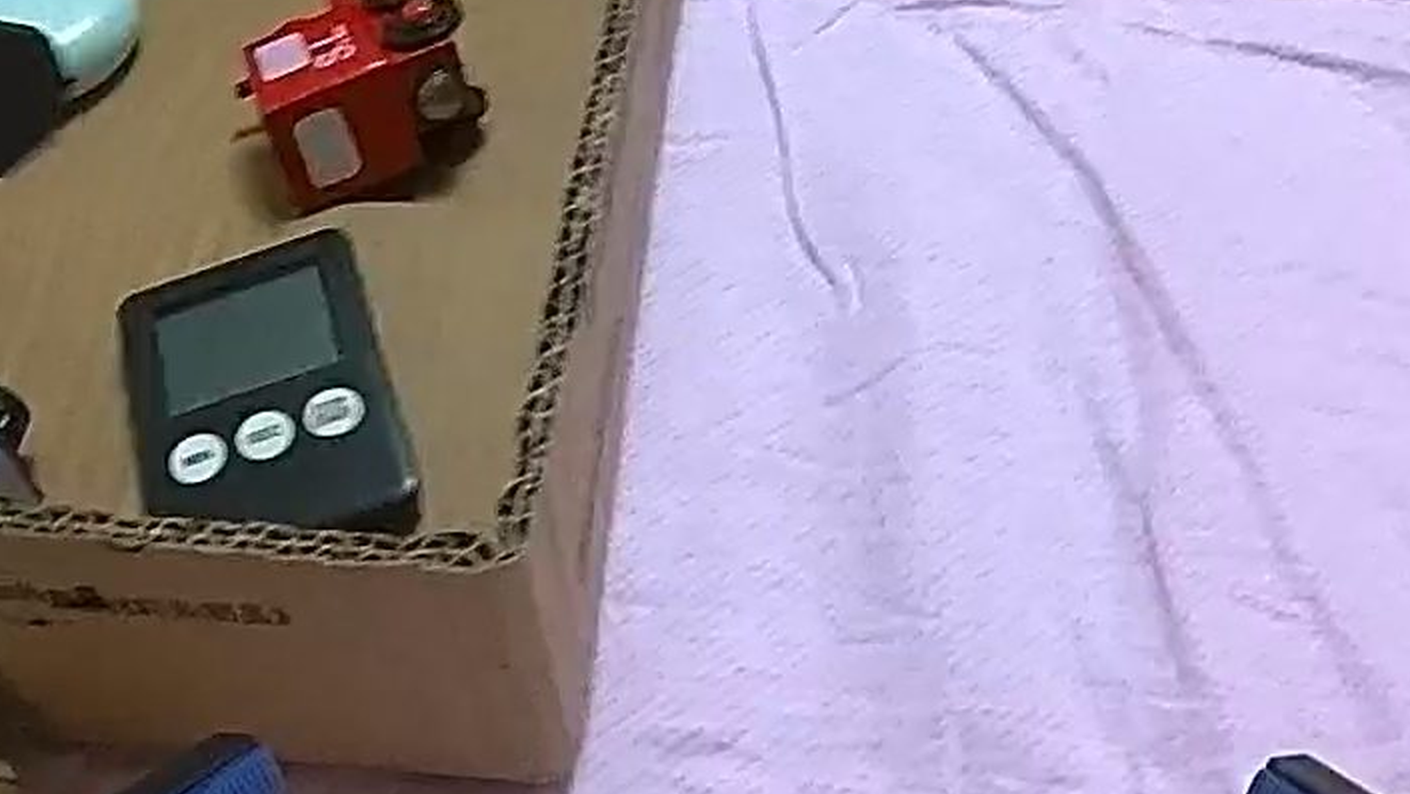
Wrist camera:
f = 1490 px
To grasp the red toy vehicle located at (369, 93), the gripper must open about 4.5 cm.
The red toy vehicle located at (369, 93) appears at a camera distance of 30.0 cm.
